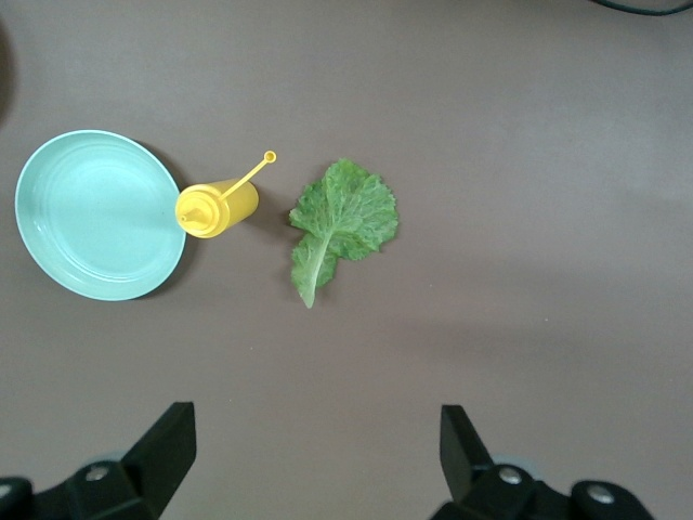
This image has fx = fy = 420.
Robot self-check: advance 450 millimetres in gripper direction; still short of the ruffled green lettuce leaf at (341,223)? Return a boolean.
false
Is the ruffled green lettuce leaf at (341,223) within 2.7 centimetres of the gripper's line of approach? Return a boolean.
false
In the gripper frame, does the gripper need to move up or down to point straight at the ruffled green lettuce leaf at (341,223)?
up
